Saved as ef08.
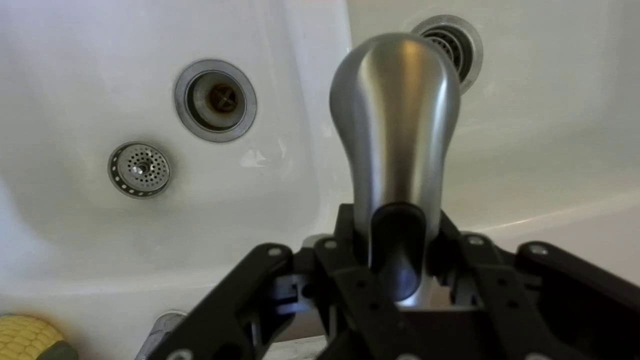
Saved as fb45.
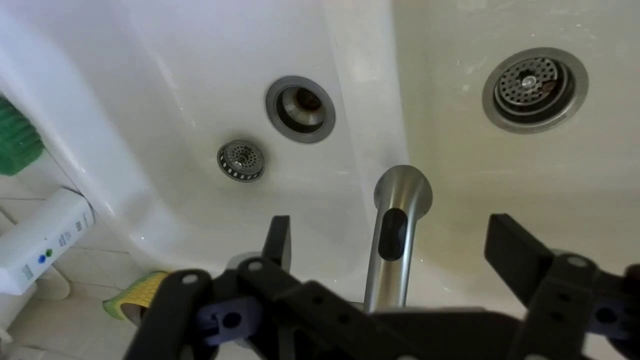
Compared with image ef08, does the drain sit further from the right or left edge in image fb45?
left
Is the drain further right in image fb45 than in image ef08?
yes
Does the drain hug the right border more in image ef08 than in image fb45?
no
